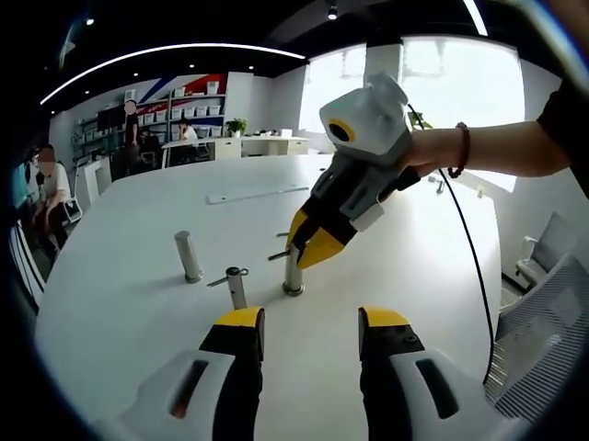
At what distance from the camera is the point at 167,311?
0.530 ft

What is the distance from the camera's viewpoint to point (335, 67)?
294.5cm

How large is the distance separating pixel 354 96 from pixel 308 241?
152 mm

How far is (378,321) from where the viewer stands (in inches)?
3.56

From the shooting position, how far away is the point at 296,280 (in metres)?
0.214

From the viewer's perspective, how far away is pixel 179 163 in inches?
122.74

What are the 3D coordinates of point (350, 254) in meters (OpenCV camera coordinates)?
(0.068, 0.048, 0.308)

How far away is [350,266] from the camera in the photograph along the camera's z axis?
0.277 meters

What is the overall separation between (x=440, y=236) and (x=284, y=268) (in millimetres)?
381

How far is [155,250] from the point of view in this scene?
0.247 meters

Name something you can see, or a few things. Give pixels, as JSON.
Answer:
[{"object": "cotter pin", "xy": [277, 256]}]

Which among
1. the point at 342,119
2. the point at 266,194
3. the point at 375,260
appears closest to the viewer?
the point at 342,119

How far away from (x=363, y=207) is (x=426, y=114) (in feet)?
8.784

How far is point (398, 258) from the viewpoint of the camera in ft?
1.000

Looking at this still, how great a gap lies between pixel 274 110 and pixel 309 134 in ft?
6.375

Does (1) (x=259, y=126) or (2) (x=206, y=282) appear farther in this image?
(1) (x=259, y=126)

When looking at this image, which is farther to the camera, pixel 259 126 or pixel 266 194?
pixel 259 126

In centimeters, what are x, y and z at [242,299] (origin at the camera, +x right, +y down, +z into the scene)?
(-6.2, 7.2, 16.8)
